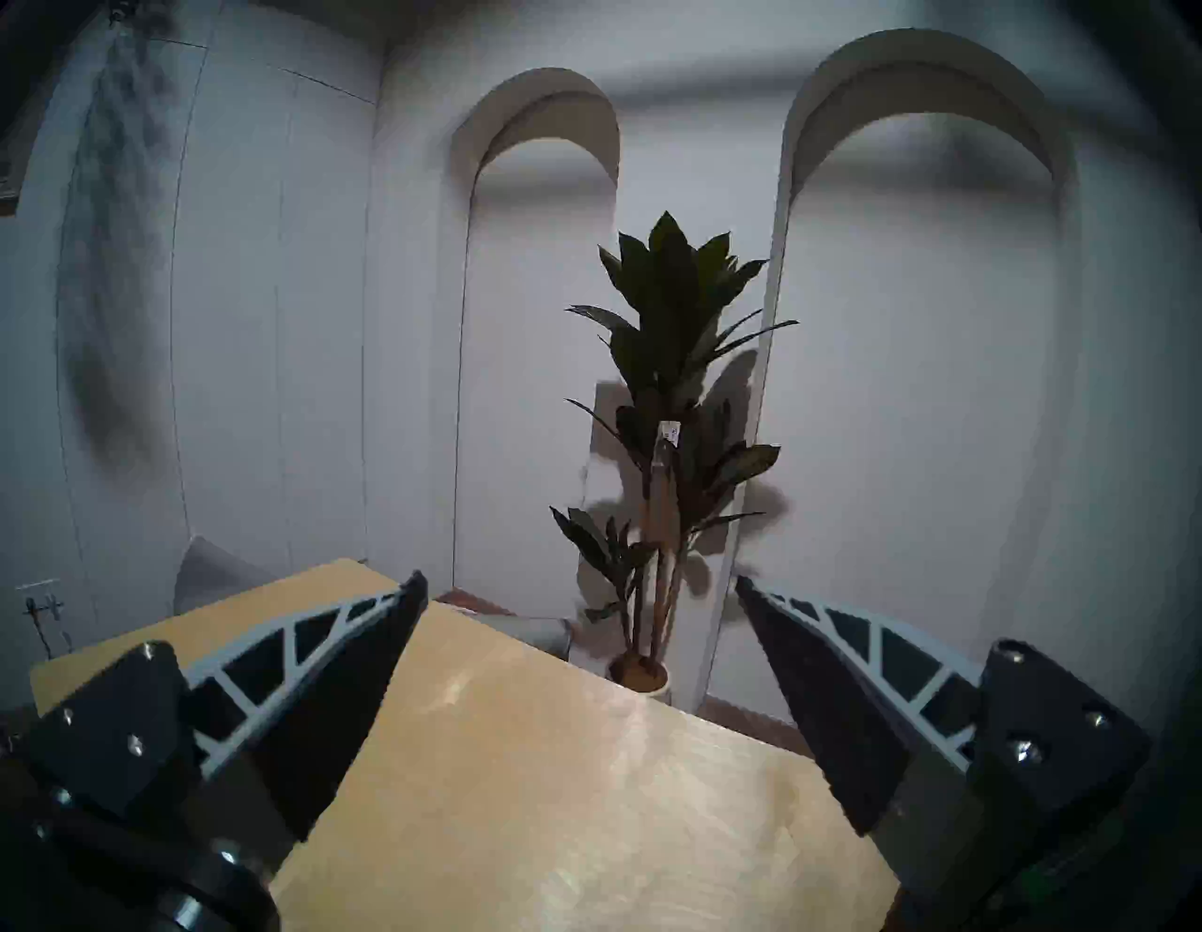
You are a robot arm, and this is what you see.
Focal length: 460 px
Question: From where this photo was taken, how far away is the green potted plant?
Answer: 128.1 centimeters.

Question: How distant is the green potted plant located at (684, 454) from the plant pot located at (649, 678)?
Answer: 75.3 centimeters.

